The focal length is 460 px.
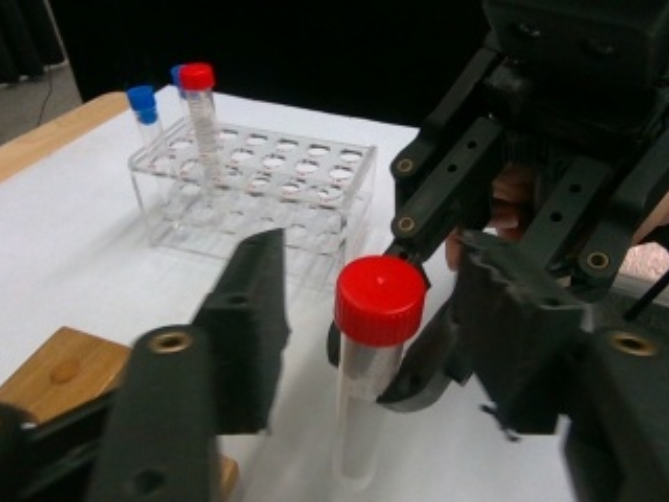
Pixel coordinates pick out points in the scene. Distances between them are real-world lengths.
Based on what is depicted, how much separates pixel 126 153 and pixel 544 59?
1.365 ft

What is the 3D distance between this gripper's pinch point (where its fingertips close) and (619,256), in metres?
0.066

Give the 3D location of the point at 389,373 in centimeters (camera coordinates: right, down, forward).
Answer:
(1.5, 3.2, 11.9)

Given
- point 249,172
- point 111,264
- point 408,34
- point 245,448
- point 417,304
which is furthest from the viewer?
point 408,34

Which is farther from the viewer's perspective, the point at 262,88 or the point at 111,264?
the point at 262,88

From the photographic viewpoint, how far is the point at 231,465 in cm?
20.8

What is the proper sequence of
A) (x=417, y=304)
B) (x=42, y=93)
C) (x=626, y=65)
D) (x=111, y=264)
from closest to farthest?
(x=417, y=304) < (x=626, y=65) < (x=111, y=264) < (x=42, y=93)

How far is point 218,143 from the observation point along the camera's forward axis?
32.5cm

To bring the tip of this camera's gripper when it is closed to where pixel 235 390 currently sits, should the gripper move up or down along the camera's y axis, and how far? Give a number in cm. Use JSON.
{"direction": "down", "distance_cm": 1.7}

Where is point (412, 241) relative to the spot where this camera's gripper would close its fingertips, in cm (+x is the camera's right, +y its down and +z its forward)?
(1.6, -1.1, 3.1)

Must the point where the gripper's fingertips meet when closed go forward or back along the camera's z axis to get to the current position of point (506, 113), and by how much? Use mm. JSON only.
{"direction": "forward", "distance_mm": 40}

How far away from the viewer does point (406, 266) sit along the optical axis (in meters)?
0.112

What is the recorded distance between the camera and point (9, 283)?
312 mm

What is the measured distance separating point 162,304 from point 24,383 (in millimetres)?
145

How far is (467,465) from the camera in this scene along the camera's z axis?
8.93 inches

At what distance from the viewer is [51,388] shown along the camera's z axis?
156 mm

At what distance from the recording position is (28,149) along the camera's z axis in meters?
0.493

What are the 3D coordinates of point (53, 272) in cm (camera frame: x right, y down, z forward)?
(-20.1, 1.6, 32.1)

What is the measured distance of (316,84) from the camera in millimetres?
1034

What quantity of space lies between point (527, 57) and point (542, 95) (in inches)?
0.52

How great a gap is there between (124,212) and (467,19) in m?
0.720

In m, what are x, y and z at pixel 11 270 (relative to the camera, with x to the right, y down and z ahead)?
(-0.231, 0.014, 0.320)

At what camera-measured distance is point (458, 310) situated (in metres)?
0.100

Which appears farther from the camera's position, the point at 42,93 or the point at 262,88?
the point at 42,93

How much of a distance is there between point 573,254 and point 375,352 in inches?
2.57

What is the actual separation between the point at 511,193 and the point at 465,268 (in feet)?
0.350

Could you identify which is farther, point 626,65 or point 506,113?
point 506,113
